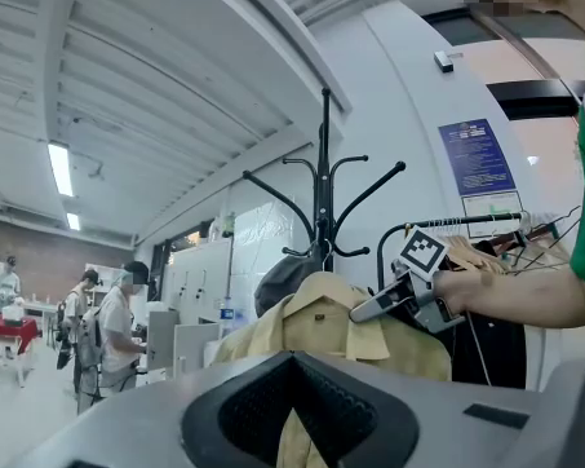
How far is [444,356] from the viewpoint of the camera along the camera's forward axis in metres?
0.241

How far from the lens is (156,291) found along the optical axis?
3.602 m

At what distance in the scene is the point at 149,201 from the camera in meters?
2.880

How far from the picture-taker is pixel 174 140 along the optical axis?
1.707 metres

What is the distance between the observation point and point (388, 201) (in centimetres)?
103.7

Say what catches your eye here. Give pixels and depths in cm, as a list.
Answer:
- shirt [323, 313]: 34.7 cm

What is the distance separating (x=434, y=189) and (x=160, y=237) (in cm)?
452.2

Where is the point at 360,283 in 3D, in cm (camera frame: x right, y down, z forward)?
(36.7, 26.1, 98.6)

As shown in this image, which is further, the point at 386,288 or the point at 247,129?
the point at 247,129

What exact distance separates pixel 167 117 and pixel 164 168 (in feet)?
2.914

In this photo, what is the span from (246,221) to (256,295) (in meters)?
0.696

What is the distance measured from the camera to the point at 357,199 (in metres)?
0.438

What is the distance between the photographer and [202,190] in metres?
2.421

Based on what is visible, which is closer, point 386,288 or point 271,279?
point 386,288

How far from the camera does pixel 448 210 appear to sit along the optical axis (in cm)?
81.9

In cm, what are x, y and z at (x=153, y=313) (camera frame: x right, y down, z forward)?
(-94.9, 52.0, 107.6)

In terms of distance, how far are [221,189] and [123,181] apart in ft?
5.276
